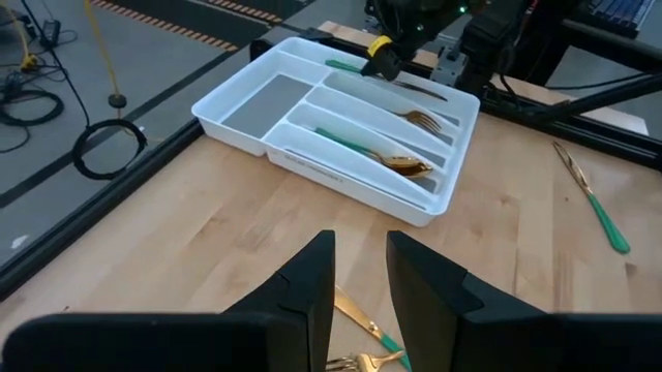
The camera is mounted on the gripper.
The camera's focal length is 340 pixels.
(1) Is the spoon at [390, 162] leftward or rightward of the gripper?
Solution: Right.
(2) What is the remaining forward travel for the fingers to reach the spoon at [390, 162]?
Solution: Approx. 15.0 in.
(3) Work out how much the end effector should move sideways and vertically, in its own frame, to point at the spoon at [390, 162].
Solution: 2.8 in right, 3.0 in down.
